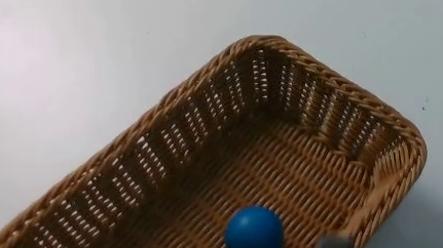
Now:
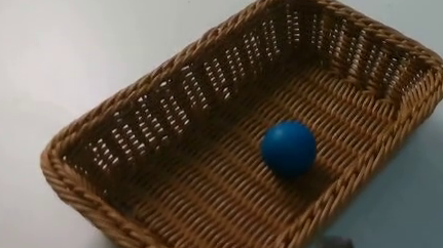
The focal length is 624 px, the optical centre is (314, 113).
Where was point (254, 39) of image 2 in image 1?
[217, 96]
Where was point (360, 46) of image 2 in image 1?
[331, 105]
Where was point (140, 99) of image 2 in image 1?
[89, 183]
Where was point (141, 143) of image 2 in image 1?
[93, 226]
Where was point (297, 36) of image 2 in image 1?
[264, 86]
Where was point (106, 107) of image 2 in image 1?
[52, 197]
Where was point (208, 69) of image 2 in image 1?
[166, 136]
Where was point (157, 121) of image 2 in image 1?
[110, 201]
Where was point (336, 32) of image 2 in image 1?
[306, 87]
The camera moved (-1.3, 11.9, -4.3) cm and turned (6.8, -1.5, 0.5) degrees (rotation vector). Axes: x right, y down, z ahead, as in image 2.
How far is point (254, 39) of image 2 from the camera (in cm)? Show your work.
Same point in image 1: (217, 96)
Lens distortion: small
Corrected for the turn = (217, 96) rotated by (-6.8, 1.5, -0.5) degrees = (234, 171)
Disparity in y = 171 - 39 = 132 px
Pixels from centre = 171 - 113 = 58 px
Depth = (focal length * move down - pixels from centre * move ahead) / disparity = (624 * 11.9 - 58 * (-4.3)) / 132 = (7425.6 - (-249.4)) / 132 = 7675 / 132 = 58.1 cm
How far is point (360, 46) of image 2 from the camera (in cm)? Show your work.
Same point in image 1: (331, 105)
Lens distortion: small
Corrected for the turn = (331, 105) rotated by (-6.8, 1.5, -0.5) degrees = (348, 179)
Disparity in y = 179 - 46 = 133 px
Pixels from centre = 179 - 113 = 66 px
Depth = (focal length * move down - pixels from centre * move ahead) / disparity = (624 * 11.9 - 66 * (-4.3)) / 133 = (7425.6 - (-283.8)) / 133 = 7709.4 / 133 = 58.0 cm
